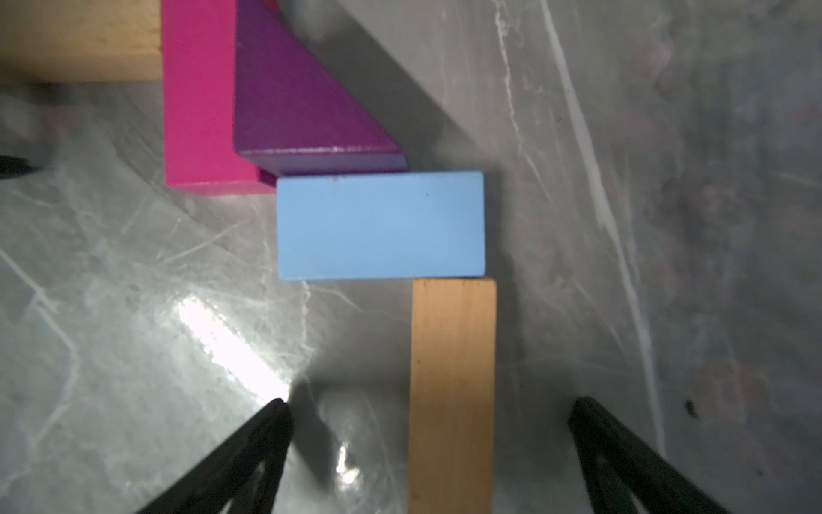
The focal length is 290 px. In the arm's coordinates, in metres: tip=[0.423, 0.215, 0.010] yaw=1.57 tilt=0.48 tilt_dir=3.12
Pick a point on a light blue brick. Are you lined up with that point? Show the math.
Light blue brick: pixel (380, 225)
Going straight down, the gripper lands at: (417, 417)
Gap right in the image ≈ -0.011 m
Gap up in the image ≈ 0.058 m
Image right, in the arm's axes = (cos(yaw), sin(yaw)) = (cos(1.57), sin(1.57)) = (0.001, 1.000)
Image up, in the arm's axes = (-sin(yaw), cos(yaw)) = (-1.000, 0.001)
Move = gap right · image right + gap up · image up = -0.011 · (0.001, 1.000) + 0.058 · (-1.000, 0.001) = (-0.058, -0.011) m
New position = tip + move = (0.423, 0.215) + (-0.058, -0.011) = (0.365, 0.204) m
Length of the move = √((-0.058)² + (-0.011)²) = 0.059 m
Lined up (within 0.02 m)? 0.059 ≥ 0.02, so no
